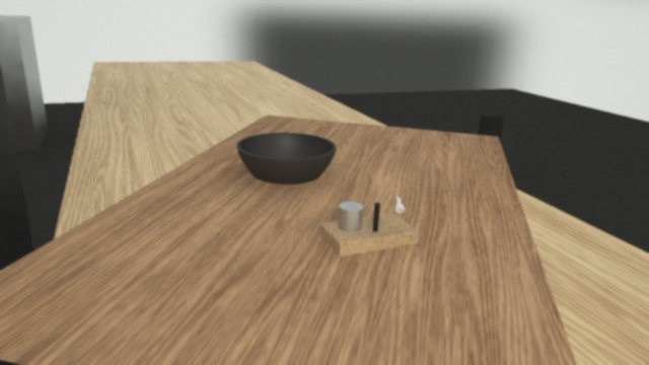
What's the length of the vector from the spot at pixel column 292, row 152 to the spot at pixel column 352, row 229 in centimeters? 25.3
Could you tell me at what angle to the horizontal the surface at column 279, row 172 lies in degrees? 63
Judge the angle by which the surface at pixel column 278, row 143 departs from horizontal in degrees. 67
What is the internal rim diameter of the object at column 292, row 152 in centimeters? 11.7
